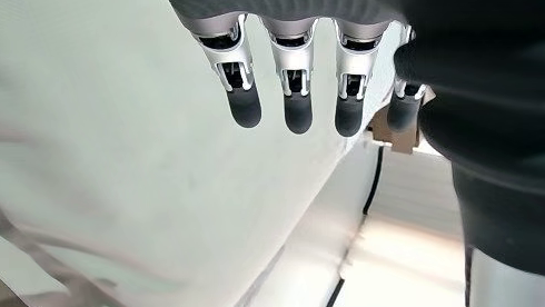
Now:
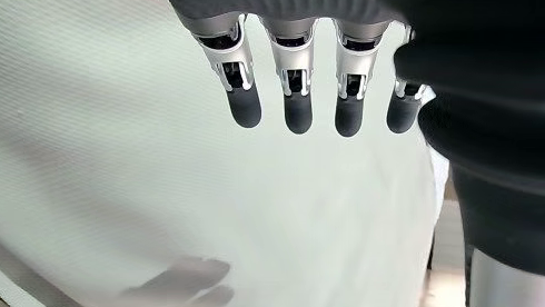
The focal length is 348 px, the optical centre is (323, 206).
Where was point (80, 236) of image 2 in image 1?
out of view
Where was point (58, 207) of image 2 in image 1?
out of view
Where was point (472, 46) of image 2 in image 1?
on the gripper
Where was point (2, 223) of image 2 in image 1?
out of view
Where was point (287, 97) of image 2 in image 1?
on the gripper
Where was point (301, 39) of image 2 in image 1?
on the gripper
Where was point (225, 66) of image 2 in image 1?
on the gripper
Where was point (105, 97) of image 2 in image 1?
out of view
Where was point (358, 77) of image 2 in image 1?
on the gripper
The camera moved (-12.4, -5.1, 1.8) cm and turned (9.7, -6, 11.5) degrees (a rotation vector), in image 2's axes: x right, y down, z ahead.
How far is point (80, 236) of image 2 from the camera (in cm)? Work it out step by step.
Match in image 1: out of view, so can't triangulate
Depth by eye ≈ 23.6 cm
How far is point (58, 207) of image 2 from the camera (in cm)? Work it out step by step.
Match in image 1: out of view, so can't triangulate
Depth by eye ≈ 22.2 cm
